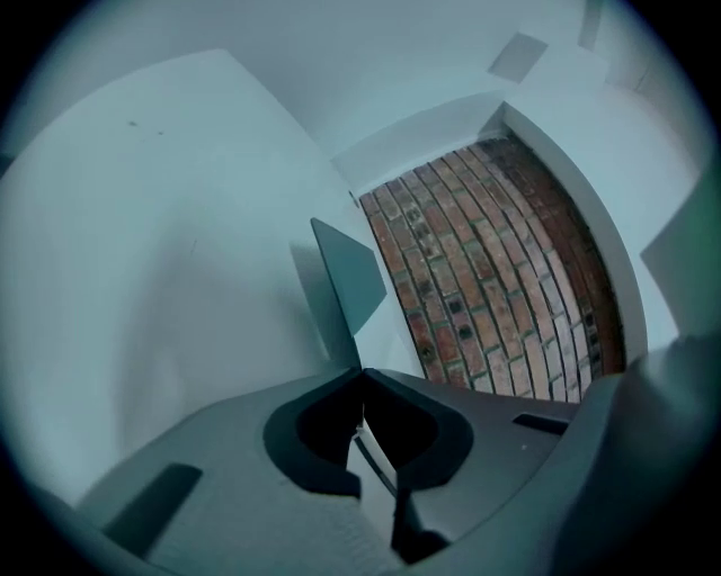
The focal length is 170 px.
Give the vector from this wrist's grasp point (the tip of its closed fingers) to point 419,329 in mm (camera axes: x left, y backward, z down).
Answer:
(-164, -360, 79)

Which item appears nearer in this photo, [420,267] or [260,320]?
[260,320]

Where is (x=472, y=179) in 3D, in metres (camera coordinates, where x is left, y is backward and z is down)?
(-0.381, -0.463, -0.354)

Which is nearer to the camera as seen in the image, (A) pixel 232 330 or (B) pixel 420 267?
(A) pixel 232 330

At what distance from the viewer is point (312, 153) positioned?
0.32 meters

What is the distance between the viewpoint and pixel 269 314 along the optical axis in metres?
0.10

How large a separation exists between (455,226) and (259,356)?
1.853 feet

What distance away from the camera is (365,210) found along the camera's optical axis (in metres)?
0.60

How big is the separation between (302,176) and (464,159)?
1.990 feet

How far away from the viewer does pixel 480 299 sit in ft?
1.37

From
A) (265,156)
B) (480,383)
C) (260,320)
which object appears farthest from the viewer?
(480,383)

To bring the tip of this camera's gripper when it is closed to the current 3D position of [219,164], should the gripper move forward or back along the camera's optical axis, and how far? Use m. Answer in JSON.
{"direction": "back", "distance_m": 0.021}

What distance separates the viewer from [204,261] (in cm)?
6.9

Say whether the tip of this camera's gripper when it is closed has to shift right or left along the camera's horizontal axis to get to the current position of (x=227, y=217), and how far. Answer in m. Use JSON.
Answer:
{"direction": "left", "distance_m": 0.093}

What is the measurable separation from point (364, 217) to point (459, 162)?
1.342 feet

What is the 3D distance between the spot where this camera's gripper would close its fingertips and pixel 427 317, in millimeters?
405

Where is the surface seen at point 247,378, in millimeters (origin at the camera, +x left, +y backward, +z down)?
(55, -67, 46)

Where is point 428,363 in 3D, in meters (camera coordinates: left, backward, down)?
(-0.197, -0.444, 0.232)

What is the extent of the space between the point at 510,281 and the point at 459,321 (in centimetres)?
19.0

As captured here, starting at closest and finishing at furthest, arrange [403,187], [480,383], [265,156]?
[265,156] < [480,383] < [403,187]

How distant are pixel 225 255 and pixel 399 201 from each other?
583 mm

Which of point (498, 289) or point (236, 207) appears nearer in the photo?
point (236, 207)

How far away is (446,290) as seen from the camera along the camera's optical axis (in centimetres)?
45.7

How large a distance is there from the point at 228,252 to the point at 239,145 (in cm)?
12.2

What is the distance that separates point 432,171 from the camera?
1.713ft

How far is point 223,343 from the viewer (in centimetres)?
6.4

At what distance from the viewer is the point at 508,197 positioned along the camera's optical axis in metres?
0.41
